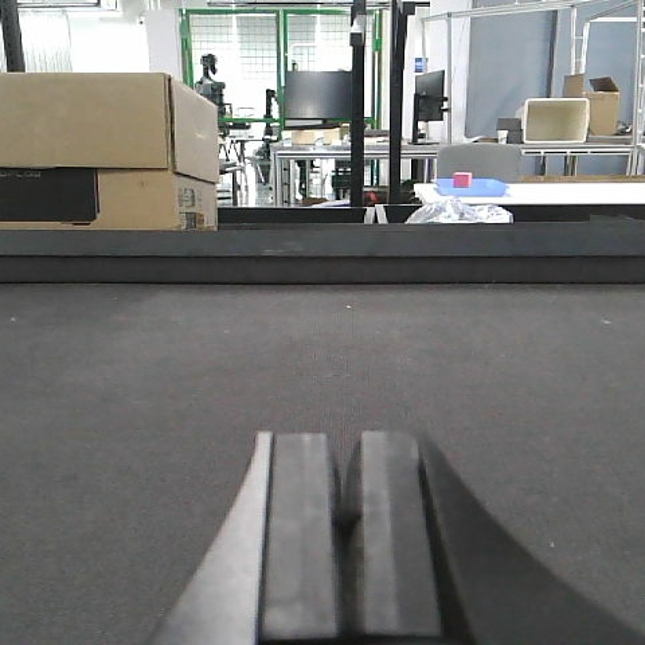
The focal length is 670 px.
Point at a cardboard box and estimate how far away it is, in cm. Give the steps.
Pixel: (110, 148)
Edge pixels: (65, 74), (65, 222)
Apparent size = 222 - 74 = 148 px
Actual size ≈ 20.2 cm
Depth = focal length * actual size / apparent size = 670 * 20.2 / 148 = 91.4 cm
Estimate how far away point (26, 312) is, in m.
0.829
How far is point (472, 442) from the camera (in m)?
0.498
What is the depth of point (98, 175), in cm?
94.0
